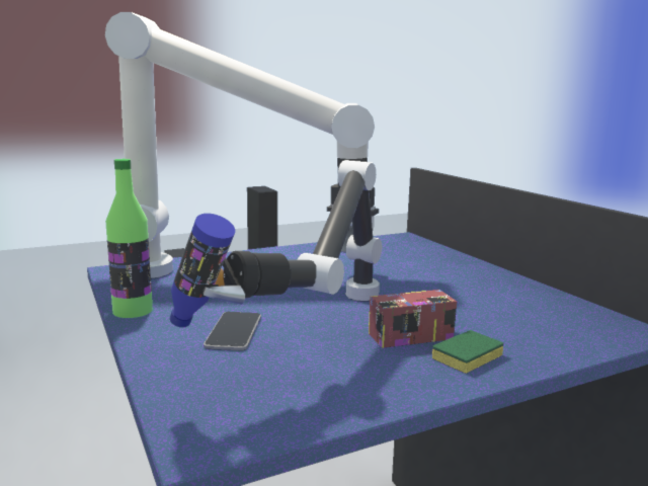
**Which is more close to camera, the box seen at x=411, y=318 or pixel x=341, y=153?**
The box seen at x=411, y=318, I think.

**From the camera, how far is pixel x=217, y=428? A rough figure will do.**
Around 75 centimetres.

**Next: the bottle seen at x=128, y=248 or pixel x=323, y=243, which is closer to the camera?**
That's pixel x=323, y=243.

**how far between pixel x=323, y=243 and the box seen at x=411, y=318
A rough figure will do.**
Somewhere around 22 centimetres.

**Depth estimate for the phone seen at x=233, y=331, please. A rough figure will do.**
Its depth is about 103 centimetres.

